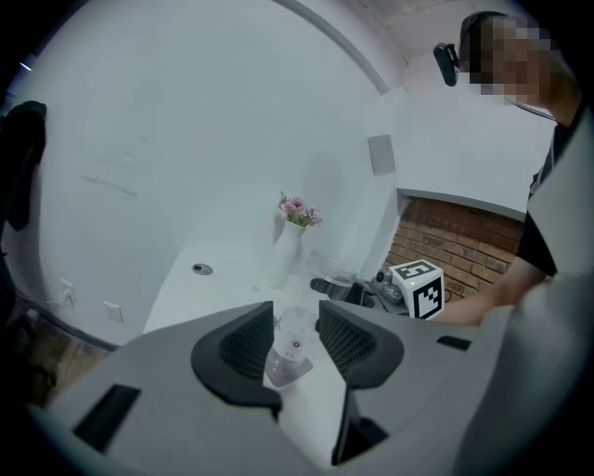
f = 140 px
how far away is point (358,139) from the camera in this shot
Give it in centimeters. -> 63.2 centimeters from the camera.
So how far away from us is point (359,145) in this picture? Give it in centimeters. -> 64.5 centimeters from the camera.
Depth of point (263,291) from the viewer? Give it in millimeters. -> 425 millimeters or so.
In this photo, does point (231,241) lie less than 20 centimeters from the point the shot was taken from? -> no
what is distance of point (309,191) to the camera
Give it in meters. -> Roughly 0.582 meters.
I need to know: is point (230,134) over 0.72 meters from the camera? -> no
